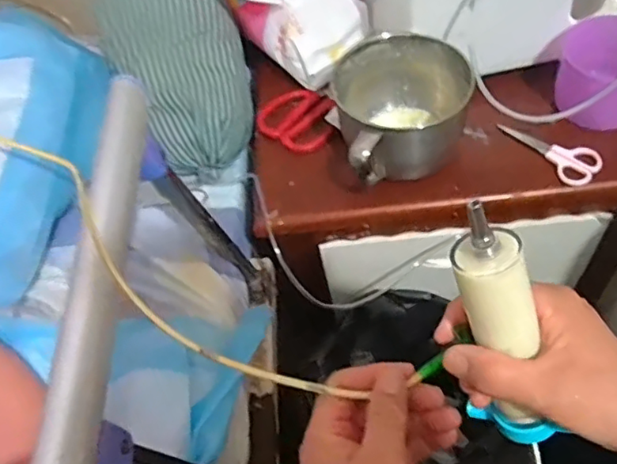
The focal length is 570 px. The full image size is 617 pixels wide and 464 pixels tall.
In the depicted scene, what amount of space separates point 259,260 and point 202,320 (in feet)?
0.473

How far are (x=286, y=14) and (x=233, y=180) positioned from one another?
20.4 centimetres

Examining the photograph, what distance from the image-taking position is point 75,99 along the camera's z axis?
2.208ft

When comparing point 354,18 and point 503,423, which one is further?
point 354,18

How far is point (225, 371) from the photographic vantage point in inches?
22.32

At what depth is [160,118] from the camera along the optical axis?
0.693 m

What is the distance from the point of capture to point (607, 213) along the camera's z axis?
2.043ft

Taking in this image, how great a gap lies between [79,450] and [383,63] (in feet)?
1.548

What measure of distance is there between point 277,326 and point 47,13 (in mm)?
495

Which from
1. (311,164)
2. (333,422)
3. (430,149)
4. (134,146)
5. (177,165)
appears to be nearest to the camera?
(333,422)

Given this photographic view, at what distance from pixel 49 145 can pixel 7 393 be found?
0.248m

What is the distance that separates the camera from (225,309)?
2.080ft

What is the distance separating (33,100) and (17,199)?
139 millimetres

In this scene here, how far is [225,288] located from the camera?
647 millimetres

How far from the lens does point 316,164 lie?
2.121 feet

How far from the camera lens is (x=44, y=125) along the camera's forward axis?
25.16 inches

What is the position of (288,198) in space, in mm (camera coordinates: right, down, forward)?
(-20, -36, 630)

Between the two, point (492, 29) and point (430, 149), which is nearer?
point (430, 149)

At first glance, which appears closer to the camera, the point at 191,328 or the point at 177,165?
the point at 191,328

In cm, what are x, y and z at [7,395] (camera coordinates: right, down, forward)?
(-27.0, 14.9, 54.7)

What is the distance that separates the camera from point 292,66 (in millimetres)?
684

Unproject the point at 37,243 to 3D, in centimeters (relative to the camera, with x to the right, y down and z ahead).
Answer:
(-25.7, 1.2, 58.0)

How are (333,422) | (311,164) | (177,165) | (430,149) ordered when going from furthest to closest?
1. (177,165)
2. (311,164)
3. (430,149)
4. (333,422)
